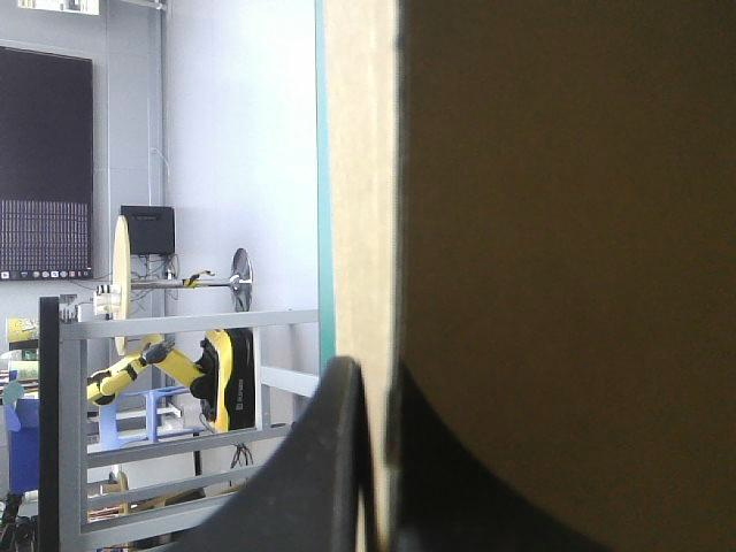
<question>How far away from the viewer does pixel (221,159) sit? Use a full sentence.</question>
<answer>In camera coordinates, pixel (221,159) has a depth of 331.8 cm.</answer>
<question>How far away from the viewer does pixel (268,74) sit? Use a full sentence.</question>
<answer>In camera coordinates, pixel (268,74) has a depth of 271.9 cm.</answer>
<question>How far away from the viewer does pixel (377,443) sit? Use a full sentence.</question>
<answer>In camera coordinates, pixel (377,443) has a depth of 8.8 cm.</answer>
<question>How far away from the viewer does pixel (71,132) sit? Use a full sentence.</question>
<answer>In camera coordinates, pixel (71,132) has a depth of 424.2 cm.</answer>
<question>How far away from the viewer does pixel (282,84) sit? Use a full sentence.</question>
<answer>In camera coordinates, pixel (282,84) has a depth of 258.8 cm.</answer>
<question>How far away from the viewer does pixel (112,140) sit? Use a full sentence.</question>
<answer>In camera coordinates, pixel (112,140) has a depth of 437.9 cm.</answer>
